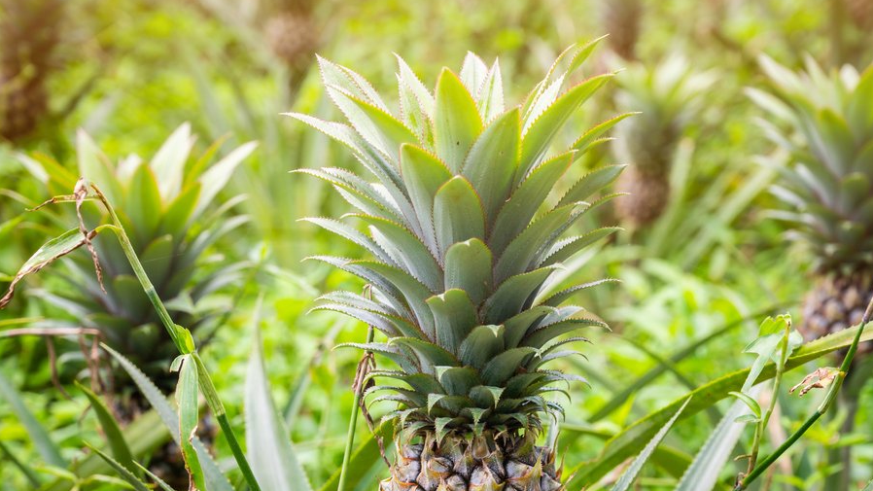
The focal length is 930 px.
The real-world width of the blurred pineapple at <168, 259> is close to 0.14 m.
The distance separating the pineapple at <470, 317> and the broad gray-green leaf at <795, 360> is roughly 0.19 m.
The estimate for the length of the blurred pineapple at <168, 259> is 0.28 m.
